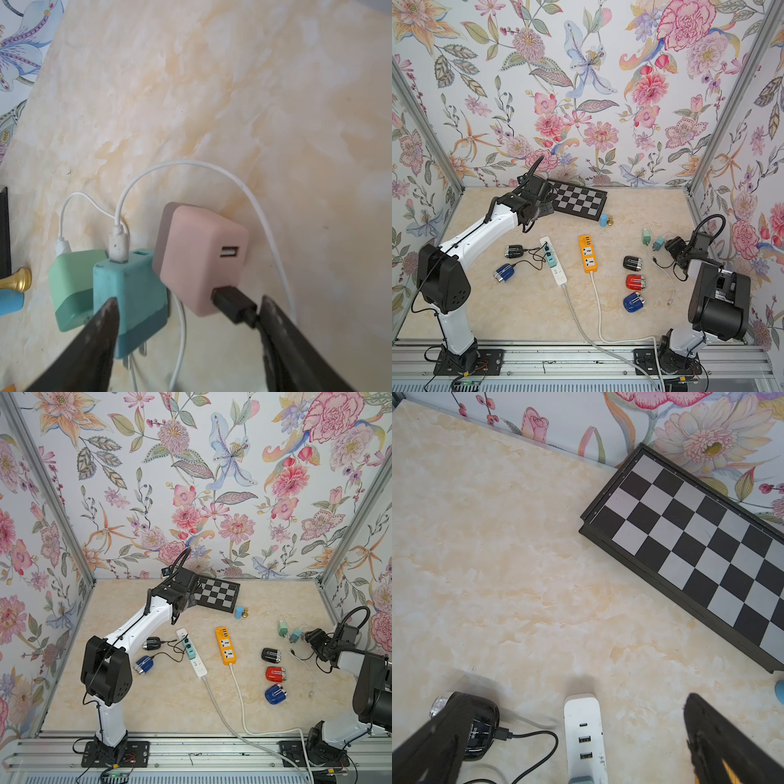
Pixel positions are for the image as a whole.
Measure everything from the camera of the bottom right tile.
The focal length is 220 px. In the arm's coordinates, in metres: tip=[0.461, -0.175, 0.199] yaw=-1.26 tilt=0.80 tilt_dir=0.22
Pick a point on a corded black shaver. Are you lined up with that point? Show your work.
Corded black shaver: pixel (482, 717)
Where the gripper would land if lowered vertically: (566, 678)
Gap right in the picture ≈ -0.088 m
Gap up in the picture ≈ -0.033 m
Picture right, in the arm's axes = (cos(yaw), sin(yaw)) = (cos(-1.26), sin(-1.26)) = (0.306, -0.952)
Picture up, in the arm's axes = (-sin(yaw), cos(yaw)) = (0.952, 0.306)
Move = gap right · picture right + gap up · picture up = -0.088 · (0.306, -0.952) + (-0.033) · (0.952, 0.306) = (-0.058, 0.074) m
Target = tip + move = (0.461, -0.175) + (-0.058, 0.074) = (0.403, -0.101) m
Distance to move = √((-0.058)² + 0.074²) = 0.094 m
Lined up (within 0.02 m)? 0.094 ≥ 0.02, so no
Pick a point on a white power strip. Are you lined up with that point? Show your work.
White power strip: pixel (582, 731)
Where the gripper would land if lowered vertically: (566, 678)
Gap right in the picture ≈ 0.017 m
Gap up in the picture ≈ -0.048 m
Picture right, in the arm's axes = (cos(yaw), sin(yaw)) = (cos(-1.26), sin(-1.26)) = (0.306, -0.952)
Picture up, in the arm's axes = (-sin(yaw), cos(yaw)) = (0.952, 0.306)
Move = gap right · picture right + gap up · picture up = 0.017 · (0.306, -0.952) + (-0.048) · (0.952, 0.306) = (-0.040, -0.031) m
Target = tip + move = (0.461, -0.175) + (-0.040, -0.031) = (0.421, -0.206) m
Distance to move = √((-0.040)² + (-0.031)²) = 0.051 m
Lined up (within 0.02 m)? 0.051 ≥ 0.02, so no
